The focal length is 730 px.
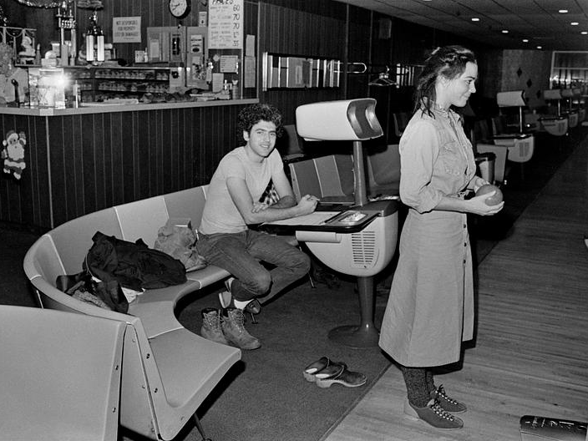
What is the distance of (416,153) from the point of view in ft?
9.49

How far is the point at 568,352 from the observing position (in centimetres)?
414

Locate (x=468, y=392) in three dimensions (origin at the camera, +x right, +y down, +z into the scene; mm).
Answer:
(851, 843, 3562)

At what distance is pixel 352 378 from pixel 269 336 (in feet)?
2.63

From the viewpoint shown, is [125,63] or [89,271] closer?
[89,271]

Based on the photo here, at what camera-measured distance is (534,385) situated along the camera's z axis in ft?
12.1

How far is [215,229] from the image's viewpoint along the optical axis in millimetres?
4202

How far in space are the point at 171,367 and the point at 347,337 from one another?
1722mm

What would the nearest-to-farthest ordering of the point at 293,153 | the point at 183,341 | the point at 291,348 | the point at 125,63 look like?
the point at 183,341, the point at 291,348, the point at 293,153, the point at 125,63

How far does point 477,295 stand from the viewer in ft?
17.1

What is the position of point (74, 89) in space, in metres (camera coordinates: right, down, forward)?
(-1.95, -1.16, 6.46)

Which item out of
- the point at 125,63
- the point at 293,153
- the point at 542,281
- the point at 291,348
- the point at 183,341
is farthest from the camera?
the point at 125,63

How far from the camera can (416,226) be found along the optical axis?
3.00 meters

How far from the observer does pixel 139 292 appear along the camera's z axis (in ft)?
11.9

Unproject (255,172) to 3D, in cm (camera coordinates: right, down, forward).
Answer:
(-22, -28, 421)

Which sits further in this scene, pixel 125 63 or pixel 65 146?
pixel 125 63

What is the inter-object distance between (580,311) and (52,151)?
418 centimetres

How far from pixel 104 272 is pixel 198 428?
88 cm

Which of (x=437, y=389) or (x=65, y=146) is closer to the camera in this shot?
(x=437, y=389)

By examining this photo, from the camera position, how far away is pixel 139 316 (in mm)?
3310

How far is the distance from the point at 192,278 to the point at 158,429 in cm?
160

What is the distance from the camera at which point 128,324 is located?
7.38 feet

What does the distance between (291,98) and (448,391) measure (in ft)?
20.3
